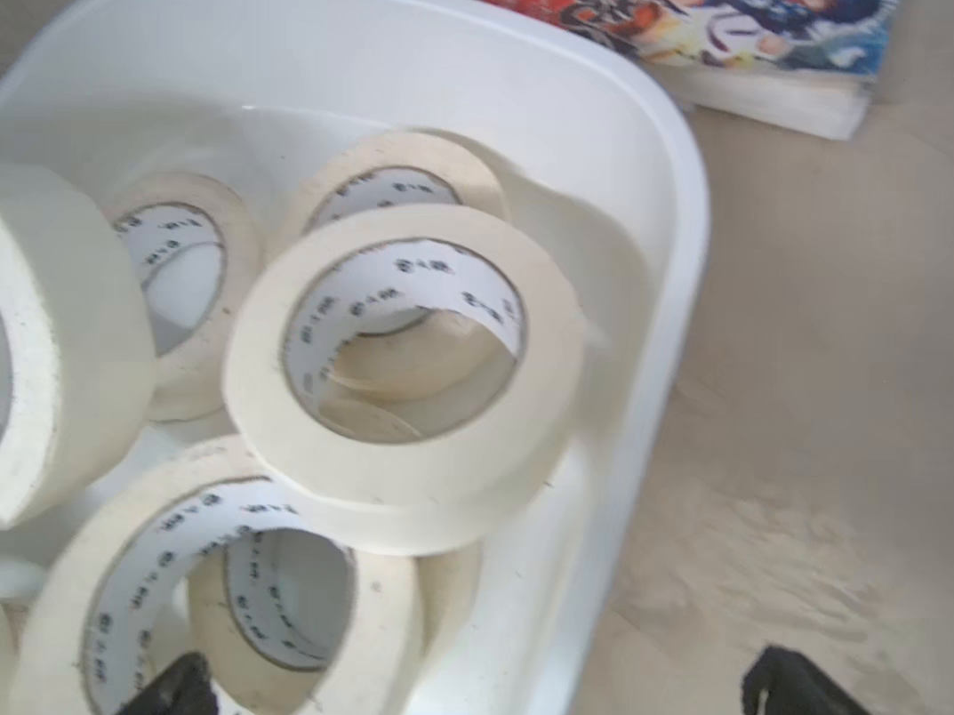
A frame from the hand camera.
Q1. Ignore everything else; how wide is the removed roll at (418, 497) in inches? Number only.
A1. 4.4

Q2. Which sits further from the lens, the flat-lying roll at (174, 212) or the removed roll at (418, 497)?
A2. flat-lying roll

